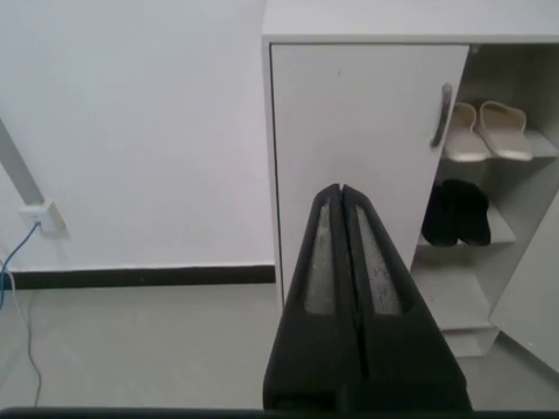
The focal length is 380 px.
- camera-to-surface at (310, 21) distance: 480mm.
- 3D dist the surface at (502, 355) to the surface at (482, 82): 693mm.
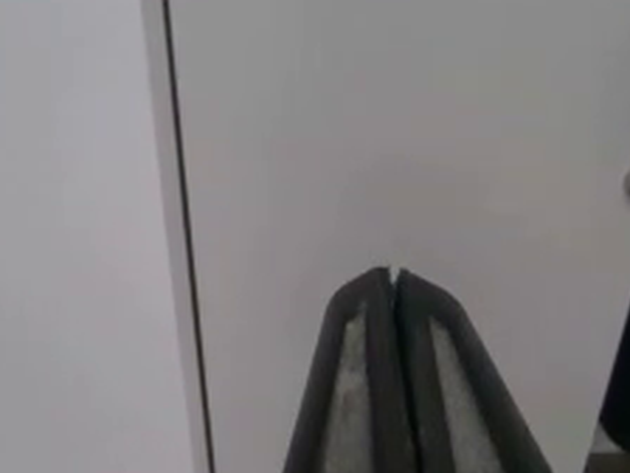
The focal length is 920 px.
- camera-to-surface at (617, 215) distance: 489mm.
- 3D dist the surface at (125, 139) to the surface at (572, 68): 417mm.
